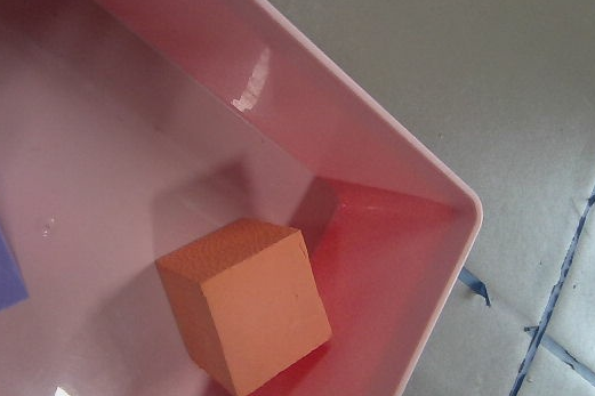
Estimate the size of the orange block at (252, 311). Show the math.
True span: about 8.1 cm
Opposite edges: (219, 231), (277, 372)
Span in the image = sqrt((277 - 219)^2 + (372 - 231)^2) = 152 px
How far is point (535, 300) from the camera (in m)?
0.456
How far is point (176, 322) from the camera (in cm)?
30.2
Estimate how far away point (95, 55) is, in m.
0.278
